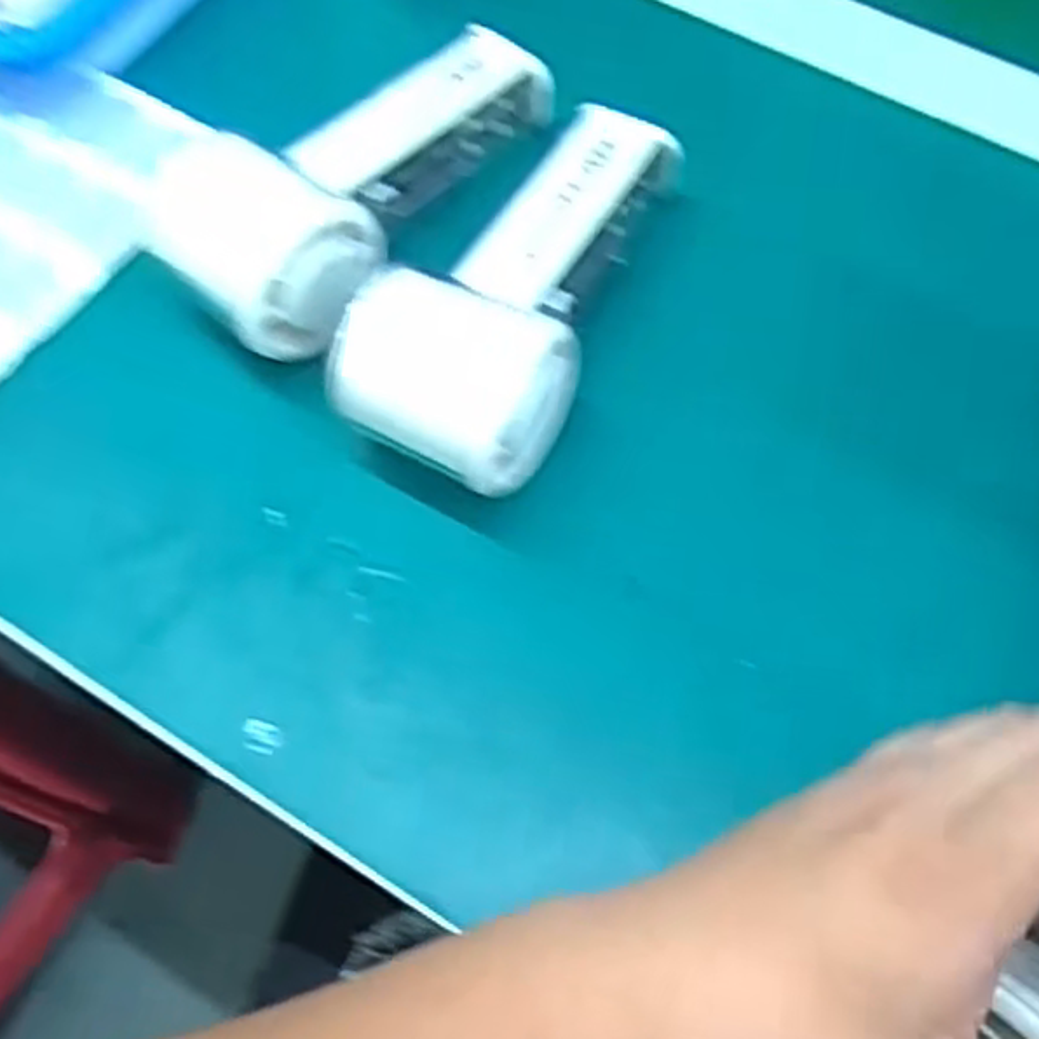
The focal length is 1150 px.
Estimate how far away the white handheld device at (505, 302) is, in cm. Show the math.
Edge pixels: (595, 103), (416, 459)
True span ≈ 13.3 cm
Span in pixels = √((595 − 416)² + (459 − 103)²) = 398 px
Depth = focal length × true span / span in pixels = 1150 × 13.3 / 398 = 38.4 cm
